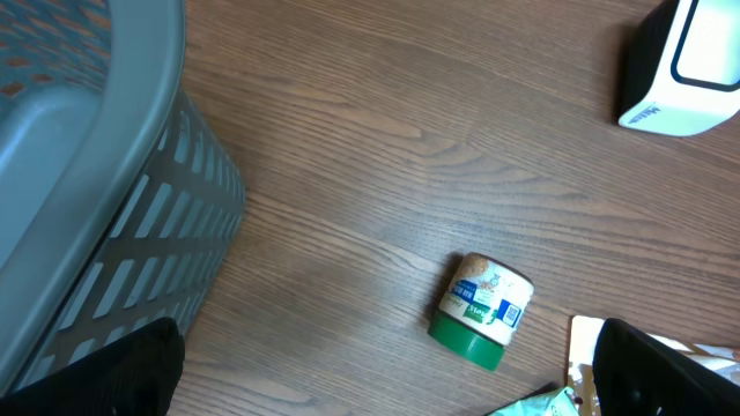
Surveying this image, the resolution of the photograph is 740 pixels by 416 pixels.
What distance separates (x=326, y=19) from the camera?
39.9cm

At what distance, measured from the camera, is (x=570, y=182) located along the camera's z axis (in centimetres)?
39.2

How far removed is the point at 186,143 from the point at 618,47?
1.498 feet

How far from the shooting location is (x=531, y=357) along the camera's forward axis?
369 millimetres

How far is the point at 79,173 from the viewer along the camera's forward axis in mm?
95

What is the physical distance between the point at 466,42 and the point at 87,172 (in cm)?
39.5

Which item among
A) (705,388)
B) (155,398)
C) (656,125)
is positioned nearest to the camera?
(705,388)

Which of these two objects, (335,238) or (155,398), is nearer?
(155,398)

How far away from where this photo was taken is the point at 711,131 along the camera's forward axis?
16.01 inches

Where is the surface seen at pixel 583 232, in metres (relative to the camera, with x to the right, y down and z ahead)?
(0.219, 0.025, 0.386)

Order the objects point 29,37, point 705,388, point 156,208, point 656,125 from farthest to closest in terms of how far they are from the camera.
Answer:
point 656,125 > point 29,37 > point 156,208 > point 705,388

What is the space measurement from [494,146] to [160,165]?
12.81 inches

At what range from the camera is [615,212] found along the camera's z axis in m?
0.390

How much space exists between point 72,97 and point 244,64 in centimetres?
15.8

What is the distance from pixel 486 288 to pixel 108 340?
0.844 ft

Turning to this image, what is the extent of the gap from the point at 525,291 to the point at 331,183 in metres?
0.205

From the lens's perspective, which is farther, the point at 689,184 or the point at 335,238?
the point at 689,184

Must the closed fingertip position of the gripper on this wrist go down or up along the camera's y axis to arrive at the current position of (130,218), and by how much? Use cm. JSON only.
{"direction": "up", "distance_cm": 3.0}

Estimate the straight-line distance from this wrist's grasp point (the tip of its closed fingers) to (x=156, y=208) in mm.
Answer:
120

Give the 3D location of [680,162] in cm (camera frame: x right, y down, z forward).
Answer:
(33.3, -5.0, 40.1)

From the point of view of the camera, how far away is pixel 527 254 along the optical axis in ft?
1.248

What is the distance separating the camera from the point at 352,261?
14.60 inches

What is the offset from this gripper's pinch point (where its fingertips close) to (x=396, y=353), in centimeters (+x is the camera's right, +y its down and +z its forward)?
(2.5, 10.6, 26.8)

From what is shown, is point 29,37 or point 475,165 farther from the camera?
point 475,165

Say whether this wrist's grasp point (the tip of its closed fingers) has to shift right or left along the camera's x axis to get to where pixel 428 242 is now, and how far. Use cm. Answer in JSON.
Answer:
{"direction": "right", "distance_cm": 5.8}

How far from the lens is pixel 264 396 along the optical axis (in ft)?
1.156

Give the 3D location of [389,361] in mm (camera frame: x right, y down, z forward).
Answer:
(17, 147, 362)
